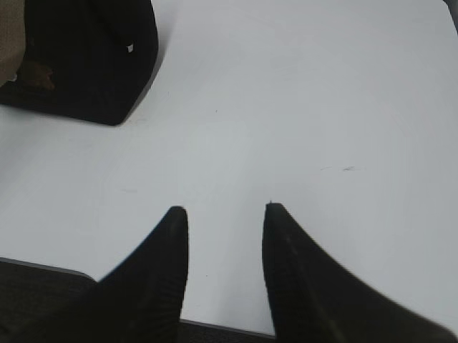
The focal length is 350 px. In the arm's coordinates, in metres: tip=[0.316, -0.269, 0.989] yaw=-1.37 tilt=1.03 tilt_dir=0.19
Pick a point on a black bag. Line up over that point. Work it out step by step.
Black bag: pixel (86, 69)
Spot straight below the gripper: (223, 333)
Error right in the image: about -0.147 m
Error up in the image: about 0.259 m
Image right, in the arm's axes = (cos(yaw), sin(yaw)) = (cos(-1.37), sin(-1.37)) = (0.199, -0.980)
Image up, in the arm's axes = (-sin(yaw), cos(yaw)) = (0.980, 0.199)
Move = error right * image right + error up * image up = -0.147 * (0.199, -0.980) + 0.259 * (0.980, 0.199) = (0.225, 0.196) m
Target = tip + move = (0.316, -0.269) + (0.225, 0.196) = (0.541, -0.073) m
Distance to move = sqrt(0.225^2 + 0.196^2) = 0.298 m
Lined up before the move (within 0.02 m)? 0.298 >= 0.02, so no
